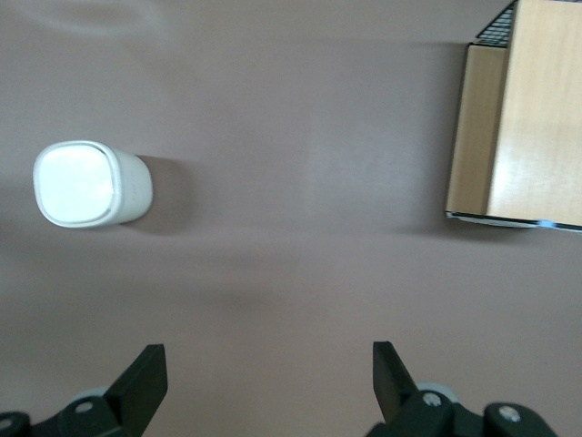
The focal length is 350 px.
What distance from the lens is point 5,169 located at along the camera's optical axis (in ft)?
2.162

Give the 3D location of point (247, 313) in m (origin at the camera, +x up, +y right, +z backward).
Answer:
(-0.175, -0.088, -0.650)

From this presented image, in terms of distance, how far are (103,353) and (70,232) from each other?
0.790ft

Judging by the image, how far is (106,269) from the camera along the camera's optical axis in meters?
0.660

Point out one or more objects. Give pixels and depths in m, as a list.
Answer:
- trash can (89, 183): 0.516 m

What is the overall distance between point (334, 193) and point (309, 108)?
6.14 inches

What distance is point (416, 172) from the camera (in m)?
0.617

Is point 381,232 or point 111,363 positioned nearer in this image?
point 381,232

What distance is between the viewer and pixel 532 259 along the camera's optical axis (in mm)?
615

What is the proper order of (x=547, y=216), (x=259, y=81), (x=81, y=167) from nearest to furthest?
(x=547, y=216) → (x=81, y=167) → (x=259, y=81)

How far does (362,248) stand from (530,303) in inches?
12.43

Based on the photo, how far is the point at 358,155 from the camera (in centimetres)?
62.1

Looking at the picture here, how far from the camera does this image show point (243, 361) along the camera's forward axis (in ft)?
2.153

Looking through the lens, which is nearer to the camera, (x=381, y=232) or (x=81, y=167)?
(x=81, y=167)

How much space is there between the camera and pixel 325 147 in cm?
62.3

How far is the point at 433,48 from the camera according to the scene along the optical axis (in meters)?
0.602

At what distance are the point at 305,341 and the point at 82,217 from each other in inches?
16.85

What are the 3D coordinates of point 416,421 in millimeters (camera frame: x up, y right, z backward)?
(-50, 30, -86)
